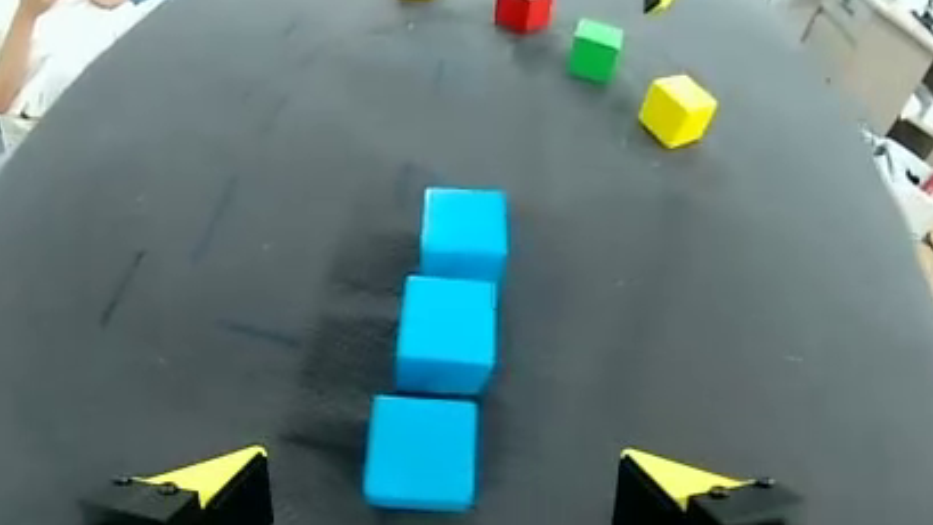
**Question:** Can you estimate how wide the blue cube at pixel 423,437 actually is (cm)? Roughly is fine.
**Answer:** approx. 3 cm

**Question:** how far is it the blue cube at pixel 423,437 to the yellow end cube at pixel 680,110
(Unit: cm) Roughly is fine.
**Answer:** approx. 22 cm

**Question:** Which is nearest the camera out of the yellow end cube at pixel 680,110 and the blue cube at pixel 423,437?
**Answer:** the blue cube

